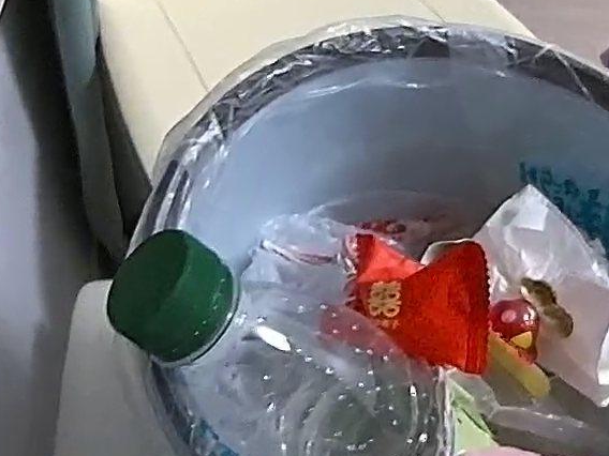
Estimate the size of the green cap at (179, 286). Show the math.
Physical span ≈ 3.1 cm
Edges: (138, 345), (208, 247)
Span in pixels = √((208 − 138)² + (345 − 247)²) = 120 px
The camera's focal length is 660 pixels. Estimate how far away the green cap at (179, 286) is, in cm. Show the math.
Depth = focal length × physical span ÷ span in pixels = 660 × 3.1 ÷ 120 = 17.1 cm
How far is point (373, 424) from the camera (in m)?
0.204
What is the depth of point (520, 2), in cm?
148.4
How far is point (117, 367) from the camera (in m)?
0.534
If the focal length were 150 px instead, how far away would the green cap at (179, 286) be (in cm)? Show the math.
Depth = focal length × physical span ÷ span in pixels = 150 × 3.1 ÷ 120 = 3.9 cm
